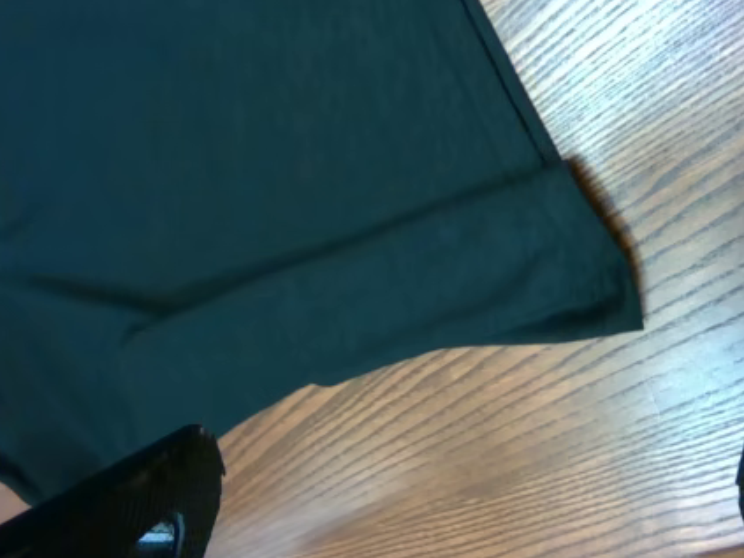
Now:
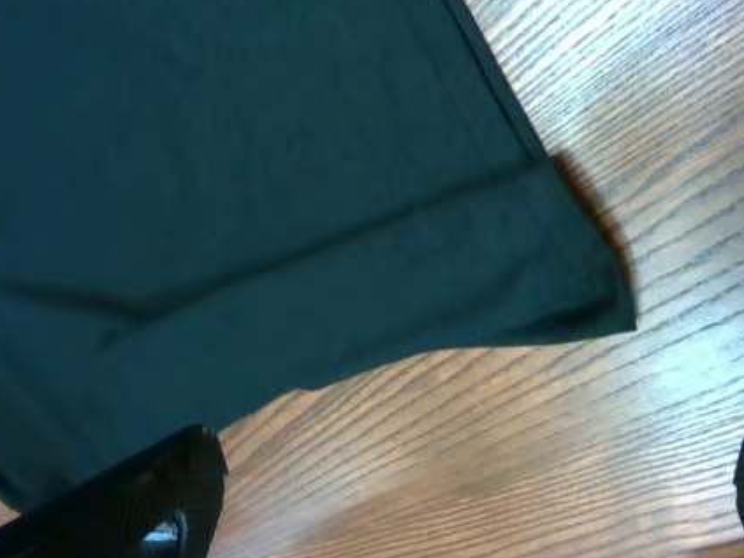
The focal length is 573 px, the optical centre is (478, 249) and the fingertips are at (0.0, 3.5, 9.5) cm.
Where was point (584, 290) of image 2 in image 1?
[593, 289]
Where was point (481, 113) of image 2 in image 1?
[499, 119]
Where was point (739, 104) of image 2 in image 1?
[742, 112]
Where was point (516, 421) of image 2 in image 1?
[525, 421]
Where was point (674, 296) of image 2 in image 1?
[680, 297]
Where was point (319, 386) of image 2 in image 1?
[333, 383]
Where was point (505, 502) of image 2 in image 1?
[512, 503]
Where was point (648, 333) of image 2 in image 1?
[654, 333]
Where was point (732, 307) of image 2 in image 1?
[736, 308]
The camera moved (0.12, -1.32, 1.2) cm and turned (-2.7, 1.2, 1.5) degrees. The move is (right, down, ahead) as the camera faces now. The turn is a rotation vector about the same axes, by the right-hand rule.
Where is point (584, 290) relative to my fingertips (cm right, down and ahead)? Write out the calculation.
Same point in image 1: (593, 289)
Lens distortion: small
Corrected for the turn = (593, 289) rotated by (2.7, -1.2, -1.5) degrees = (581, 259)
Disparity in y = 259 - 290 = -31 px
Pixels from centre = 259 - 249 = 10 px
Depth = (focal length × move down - pixels from centre × move ahead) / disparity = (573 × (-1.32) - 10 × 1.2) / (-31) = (-756.36 - 12) / (-31) = -768.36 / (-31) = 24.8 cm
Right of the camera = (x - centre x) × depth / focal length = (584 - 478) × 24.8 / 573 = 4.6 cm
Down from the camera = (y - centre y) × depth / focal length = (290 - 249) × 24.8 / 573 = 1.8 cm
From the fingertips = (right, down, depth) - fingertips = (4.6, 1.8, 24.8) - (0.0, 3.5, 9.5) = (4.6, -1.7, 15.3) cm
If I closed now, would that point be between the fingertips? no
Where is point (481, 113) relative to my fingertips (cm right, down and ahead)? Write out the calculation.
Same point in image 1: (499, 119)
Lens distortion: small
Corrected for the turn = (499, 119) rotated by (2.7, -1.2, -1.5) degrees = (483, 90)
Disparity in y = 90 - 113 = -23 px
Pixels from centre = 90 - 249 = -159 px
Depth = (focal length × move down - pixels from centre × move ahead) / disparity = (573 × (-1.32) - (-159) × 1.2) / (-23) = (-756.36 - (-190.8)) / (-23) = -565.56 / (-23) = 24.6 cm
Right of the camera = (x - centre x) × depth / focal length = (481 - 478) × 24.6 / 573 = 0.1 cm
Down from the camera = (y - centre y) × depth / focal length = (113 - 249) × 24.6 / 573 = -5.8 cm
From the fingertips = (right, down, depth) - fingertips = (0.1, -5.8, 24.6) - (0.0, 3.5, 9.5) = (0.1, -9.3, 15.1) cm
If I closed now, would that point be between the fingertips? no
